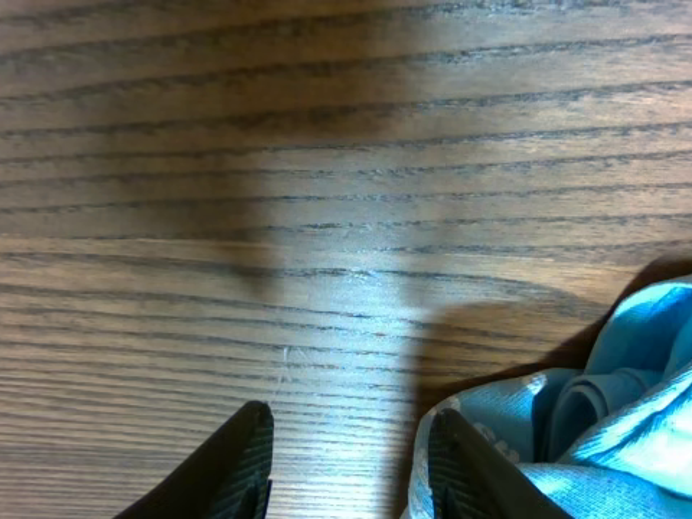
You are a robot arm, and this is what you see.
<question>Work out how far the surface at (359, 379) is from the camera's viewpoint. (in metres)</question>
<answer>0.124</answer>
<question>I'd like to know which is nearer the camera: the surface at (499, 178) or the surface at (441, 378).</question>
<answer>surface at (499, 178)</answer>
<question>Which one is closer up, the surface at (281, 25) or the surface at (516, 255)?</question>
<answer>surface at (281, 25)</answer>
<question>Judging from the image, how far is the surface at (359, 379) from the surface at (516, 255), in metres?</question>
<answer>0.052</answer>
<question>The surface at (467, 216) is less than 0.24 m from camera, true? Answer yes or no.</question>
<answer>yes</answer>
<question>Estimate how far from the lens the surface at (277, 120) is. (in metres)</question>
<answer>0.089</answer>
<question>What is the true 3D distance from the surface at (499, 178) to the surface at (467, 216), in metres?</question>
<answer>0.010</answer>
<question>Give the 3D distance separating the surface at (441, 378) and the surface at (277, 120). (in metres)</question>
<answer>0.077</answer>
